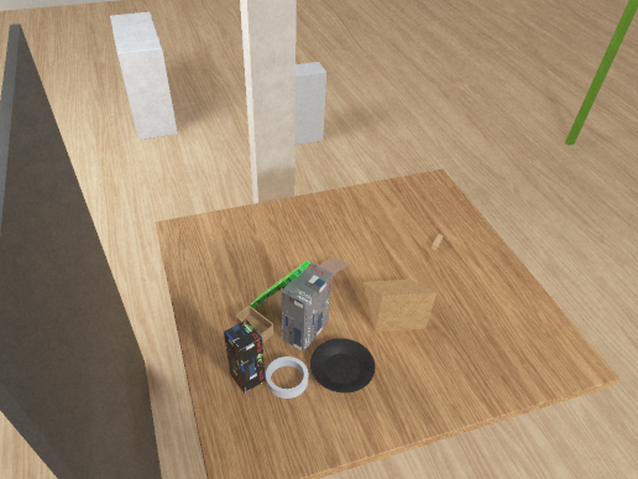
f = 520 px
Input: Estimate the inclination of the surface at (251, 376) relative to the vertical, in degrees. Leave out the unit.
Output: 0
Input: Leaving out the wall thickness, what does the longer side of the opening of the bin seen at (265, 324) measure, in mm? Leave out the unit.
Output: 83
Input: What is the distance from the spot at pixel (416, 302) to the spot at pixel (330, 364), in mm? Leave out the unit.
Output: 244
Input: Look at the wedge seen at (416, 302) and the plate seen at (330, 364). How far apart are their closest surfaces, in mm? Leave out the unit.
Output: 66
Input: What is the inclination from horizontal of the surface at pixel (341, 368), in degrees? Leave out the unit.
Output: 0
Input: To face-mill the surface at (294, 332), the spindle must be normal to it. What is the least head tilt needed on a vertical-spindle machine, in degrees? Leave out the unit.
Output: 90
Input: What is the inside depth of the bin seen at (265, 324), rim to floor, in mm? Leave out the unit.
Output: 29
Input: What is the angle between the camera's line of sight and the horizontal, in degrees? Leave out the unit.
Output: 42
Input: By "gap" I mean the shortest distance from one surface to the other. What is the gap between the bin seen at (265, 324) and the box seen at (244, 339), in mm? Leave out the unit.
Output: 60
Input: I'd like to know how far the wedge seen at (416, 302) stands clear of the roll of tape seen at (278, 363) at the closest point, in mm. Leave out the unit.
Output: 207
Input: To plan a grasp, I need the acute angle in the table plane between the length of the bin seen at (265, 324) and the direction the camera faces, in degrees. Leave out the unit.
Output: 51
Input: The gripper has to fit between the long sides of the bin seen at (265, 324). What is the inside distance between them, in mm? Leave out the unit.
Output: 40
